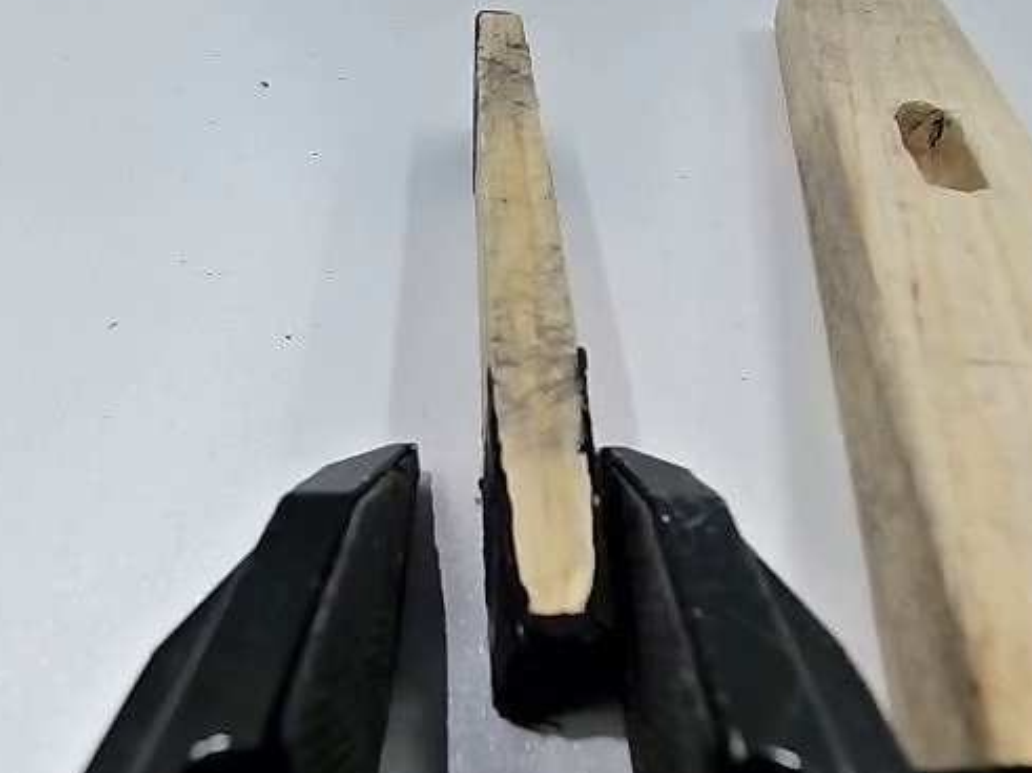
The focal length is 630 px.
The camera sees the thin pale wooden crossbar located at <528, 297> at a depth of 9.5 cm.
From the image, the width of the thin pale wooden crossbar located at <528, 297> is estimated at 1.4 cm.
